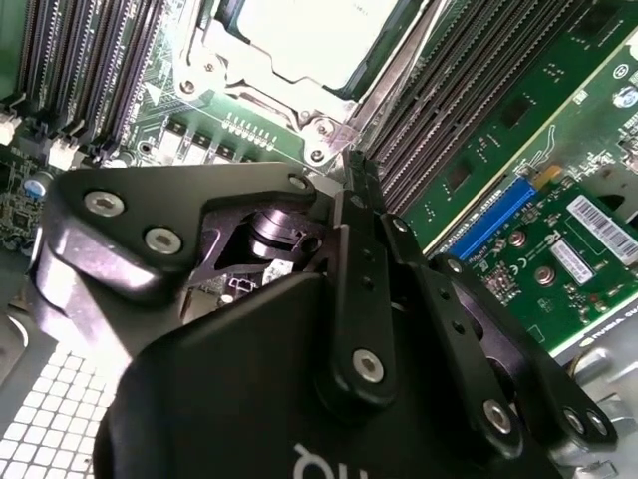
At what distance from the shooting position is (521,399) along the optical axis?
9.8 cm

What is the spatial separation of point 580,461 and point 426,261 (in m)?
0.06

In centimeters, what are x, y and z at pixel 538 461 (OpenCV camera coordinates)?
(4.1, 4.2, 7.3)

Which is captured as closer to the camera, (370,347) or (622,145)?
(370,347)

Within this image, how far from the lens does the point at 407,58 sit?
0.462ft

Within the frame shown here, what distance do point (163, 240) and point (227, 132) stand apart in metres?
0.09

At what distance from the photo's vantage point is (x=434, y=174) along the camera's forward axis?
167 millimetres

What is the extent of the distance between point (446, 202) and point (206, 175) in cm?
9.7

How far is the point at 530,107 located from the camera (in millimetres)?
133

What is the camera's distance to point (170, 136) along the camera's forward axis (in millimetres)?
150

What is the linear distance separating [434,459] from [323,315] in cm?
3.2

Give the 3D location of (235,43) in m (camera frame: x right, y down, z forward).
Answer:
(-0.027, -0.065, 0.131)

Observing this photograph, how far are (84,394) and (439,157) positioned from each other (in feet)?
0.58

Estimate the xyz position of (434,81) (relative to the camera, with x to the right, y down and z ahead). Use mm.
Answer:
(43, -58, 145)

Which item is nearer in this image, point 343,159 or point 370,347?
point 370,347

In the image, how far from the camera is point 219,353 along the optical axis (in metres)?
0.06

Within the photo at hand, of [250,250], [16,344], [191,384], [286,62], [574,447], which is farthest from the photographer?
[16,344]

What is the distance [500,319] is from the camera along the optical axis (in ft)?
0.37

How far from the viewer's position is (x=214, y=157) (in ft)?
0.51

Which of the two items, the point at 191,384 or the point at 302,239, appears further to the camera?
the point at 302,239

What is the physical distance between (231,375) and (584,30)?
0.483ft

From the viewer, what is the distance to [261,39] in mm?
131

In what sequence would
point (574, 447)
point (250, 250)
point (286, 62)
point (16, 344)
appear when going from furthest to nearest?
point (16, 344) > point (286, 62) > point (250, 250) > point (574, 447)
